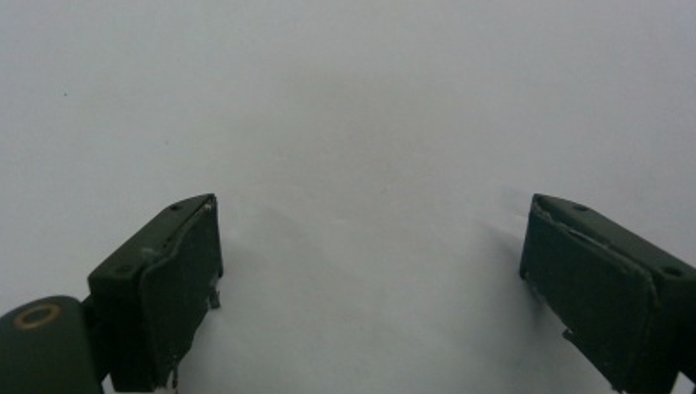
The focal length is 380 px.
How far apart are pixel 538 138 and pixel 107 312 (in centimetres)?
13.4

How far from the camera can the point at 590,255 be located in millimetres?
71

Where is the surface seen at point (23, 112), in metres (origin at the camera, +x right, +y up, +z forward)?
(-0.114, 0.030, 0.129)

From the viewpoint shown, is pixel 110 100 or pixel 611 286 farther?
pixel 110 100

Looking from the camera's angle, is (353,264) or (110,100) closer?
(353,264)

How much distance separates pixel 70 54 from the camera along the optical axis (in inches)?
5.63

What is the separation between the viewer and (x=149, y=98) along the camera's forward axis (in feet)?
0.440

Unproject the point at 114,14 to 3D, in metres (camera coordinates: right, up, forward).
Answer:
(-0.098, 0.076, 0.154)

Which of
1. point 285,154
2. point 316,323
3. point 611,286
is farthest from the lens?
point 285,154

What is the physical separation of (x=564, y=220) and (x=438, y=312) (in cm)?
4.2

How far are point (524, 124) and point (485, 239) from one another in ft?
0.158

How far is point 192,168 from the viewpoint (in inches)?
4.79

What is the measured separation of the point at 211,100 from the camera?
0.442ft

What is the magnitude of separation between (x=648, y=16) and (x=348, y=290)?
0.176 meters

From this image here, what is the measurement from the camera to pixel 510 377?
9.9cm

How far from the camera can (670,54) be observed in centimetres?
15.4

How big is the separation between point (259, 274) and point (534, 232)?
73 millimetres

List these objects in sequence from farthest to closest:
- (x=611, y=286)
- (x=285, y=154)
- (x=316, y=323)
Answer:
(x=285, y=154) → (x=316, y=323) → (x=611, y=286)

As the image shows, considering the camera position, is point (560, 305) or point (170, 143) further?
point (170, 143)

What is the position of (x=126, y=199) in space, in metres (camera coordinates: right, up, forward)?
(-0.069, -0.001, 0.116)

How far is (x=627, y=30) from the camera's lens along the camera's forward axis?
16.0 cm

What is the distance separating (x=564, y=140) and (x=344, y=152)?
0.253 ft

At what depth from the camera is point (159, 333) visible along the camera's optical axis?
0.201 ft
